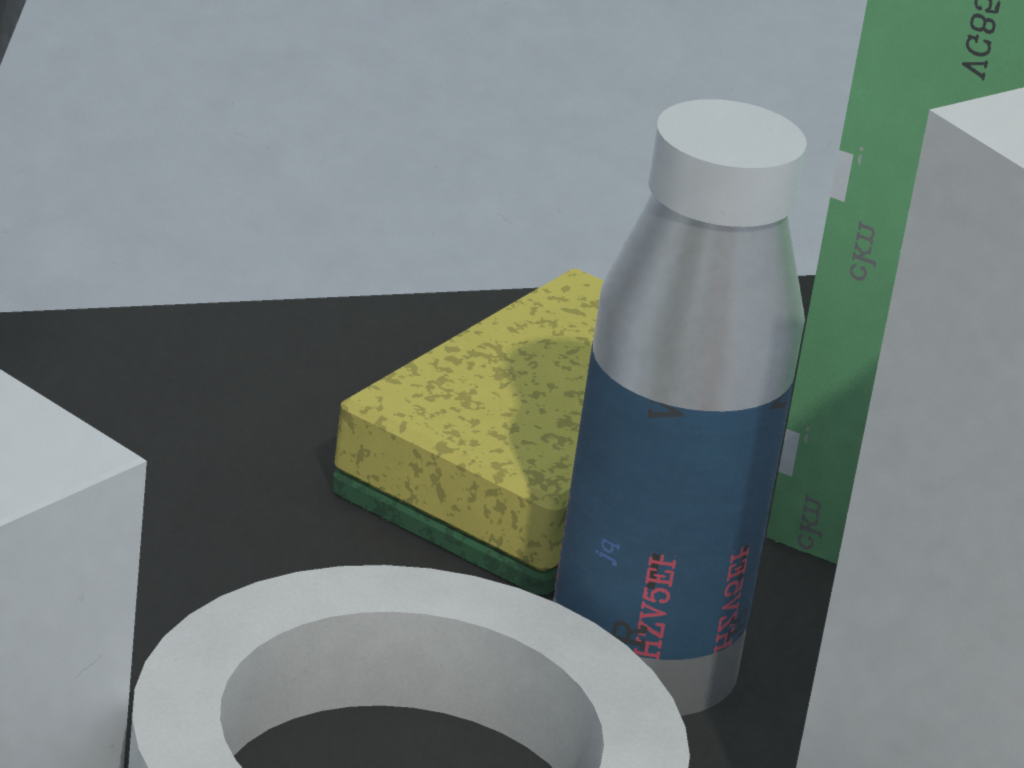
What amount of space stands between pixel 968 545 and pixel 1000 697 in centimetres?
2.8

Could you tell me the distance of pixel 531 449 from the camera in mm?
750

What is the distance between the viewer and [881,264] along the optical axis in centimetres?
73.2

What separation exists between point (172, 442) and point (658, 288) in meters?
0.162

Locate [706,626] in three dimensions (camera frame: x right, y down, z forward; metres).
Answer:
(0.041, 0.051, 0.703)

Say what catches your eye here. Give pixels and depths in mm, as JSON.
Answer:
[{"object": "bottle", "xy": [689, 399], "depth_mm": 672}]

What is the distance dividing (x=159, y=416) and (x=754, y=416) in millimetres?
175

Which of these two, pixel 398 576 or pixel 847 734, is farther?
pixel 398 576

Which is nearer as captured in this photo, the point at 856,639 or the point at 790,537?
the point at 856,639

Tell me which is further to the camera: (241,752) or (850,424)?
(850,424)

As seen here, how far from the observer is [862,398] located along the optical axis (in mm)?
749

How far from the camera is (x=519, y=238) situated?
232.9cm

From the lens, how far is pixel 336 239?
90.39 inches

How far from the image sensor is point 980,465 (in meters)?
0.596

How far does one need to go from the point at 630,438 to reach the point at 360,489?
0.104 meters

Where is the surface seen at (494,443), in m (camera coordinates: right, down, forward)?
(-0.004, 0.013, 0.750)

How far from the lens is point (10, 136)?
237.0 cm

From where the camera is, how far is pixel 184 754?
642 mm
